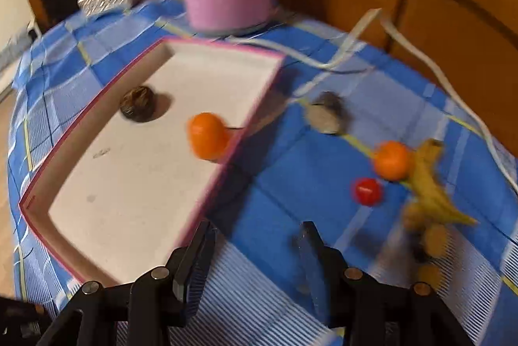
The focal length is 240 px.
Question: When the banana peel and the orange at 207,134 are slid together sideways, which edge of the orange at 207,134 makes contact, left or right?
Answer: right

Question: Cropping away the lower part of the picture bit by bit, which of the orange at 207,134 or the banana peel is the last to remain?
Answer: the orange

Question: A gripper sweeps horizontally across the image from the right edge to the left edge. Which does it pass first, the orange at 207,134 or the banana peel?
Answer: the banana peel

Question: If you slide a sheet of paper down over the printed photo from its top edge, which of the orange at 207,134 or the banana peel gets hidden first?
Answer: the orange

